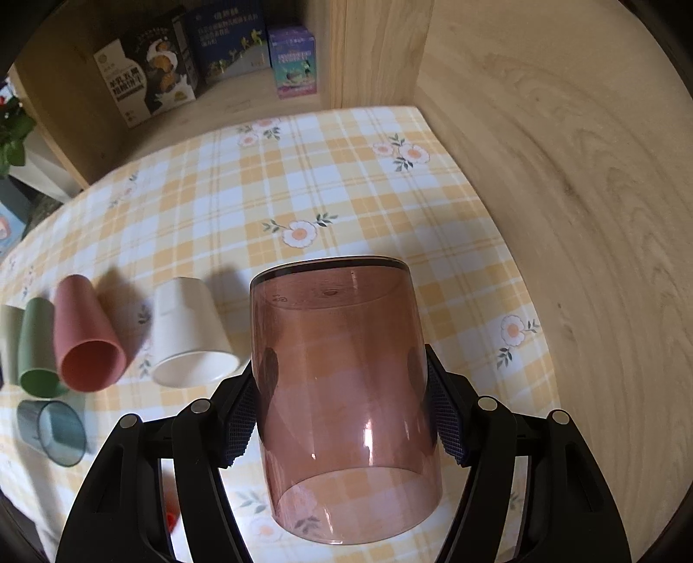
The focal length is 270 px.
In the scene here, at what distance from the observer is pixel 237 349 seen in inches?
7.77

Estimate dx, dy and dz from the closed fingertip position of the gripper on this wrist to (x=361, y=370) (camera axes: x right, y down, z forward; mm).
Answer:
(4, -14, -58)

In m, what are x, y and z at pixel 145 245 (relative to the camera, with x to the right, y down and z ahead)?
(-0.212, -0.045, 0.230)

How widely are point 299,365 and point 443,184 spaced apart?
0.271 meters

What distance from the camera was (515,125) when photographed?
17.7cm

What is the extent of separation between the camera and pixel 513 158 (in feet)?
0.645

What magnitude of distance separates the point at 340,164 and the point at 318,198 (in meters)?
0.055

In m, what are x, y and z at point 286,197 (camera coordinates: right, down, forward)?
(-0.055, -0.089, 0.253)

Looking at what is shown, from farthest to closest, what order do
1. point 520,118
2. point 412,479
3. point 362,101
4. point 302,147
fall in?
point 362,101
point 302,147
point 520,118
point 412,479

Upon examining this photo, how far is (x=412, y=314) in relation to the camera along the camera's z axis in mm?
86

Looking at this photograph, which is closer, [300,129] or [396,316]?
[396,316]

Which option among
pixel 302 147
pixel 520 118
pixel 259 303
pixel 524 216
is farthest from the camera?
pixel 302 147

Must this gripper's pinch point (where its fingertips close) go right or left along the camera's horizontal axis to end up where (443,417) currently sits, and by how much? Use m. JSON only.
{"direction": "right", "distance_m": 0.032}

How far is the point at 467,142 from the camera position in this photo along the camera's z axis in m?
0.256

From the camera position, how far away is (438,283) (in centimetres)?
22.4

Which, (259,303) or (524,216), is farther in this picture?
(524,216)

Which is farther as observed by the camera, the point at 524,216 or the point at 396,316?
the point at 524,216

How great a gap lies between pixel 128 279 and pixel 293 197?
19.8 cm

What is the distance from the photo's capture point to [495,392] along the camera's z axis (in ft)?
0.619

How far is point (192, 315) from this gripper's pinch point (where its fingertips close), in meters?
0.103

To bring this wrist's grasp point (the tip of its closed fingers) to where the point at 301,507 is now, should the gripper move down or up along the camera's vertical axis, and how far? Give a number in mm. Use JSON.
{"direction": "down", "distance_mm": 33}

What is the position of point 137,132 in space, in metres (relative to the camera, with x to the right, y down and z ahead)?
(-0.416, -0.315, 0.353)

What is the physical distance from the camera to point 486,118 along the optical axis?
0.210m

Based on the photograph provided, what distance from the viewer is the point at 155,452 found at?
5.7 centimetres

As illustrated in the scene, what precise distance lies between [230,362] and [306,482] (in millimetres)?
132

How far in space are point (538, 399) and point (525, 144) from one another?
9.29 inches

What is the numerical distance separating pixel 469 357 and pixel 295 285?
0.591 feet
